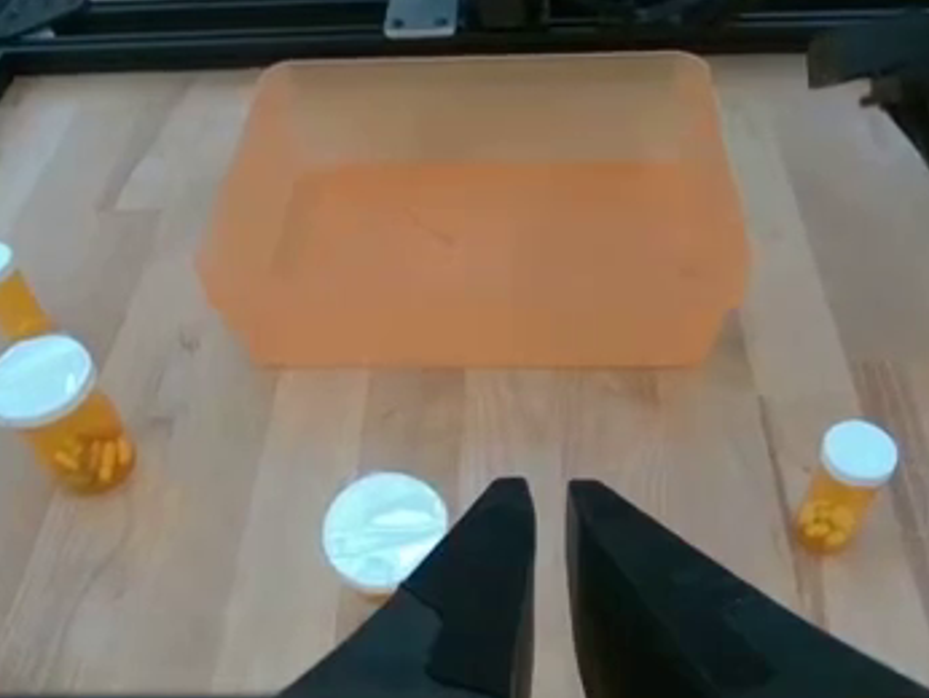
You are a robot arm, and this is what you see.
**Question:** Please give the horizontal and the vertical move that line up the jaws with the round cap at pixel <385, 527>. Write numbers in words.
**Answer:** Left: four centimetres and down: ten centimetres

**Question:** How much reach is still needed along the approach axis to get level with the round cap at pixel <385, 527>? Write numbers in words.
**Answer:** Seventeen centimetres

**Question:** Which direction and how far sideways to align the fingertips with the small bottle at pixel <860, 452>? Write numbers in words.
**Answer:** Right: thirteen centimetres

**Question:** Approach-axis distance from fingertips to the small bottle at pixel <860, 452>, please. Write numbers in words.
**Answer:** Nineteen centimetres

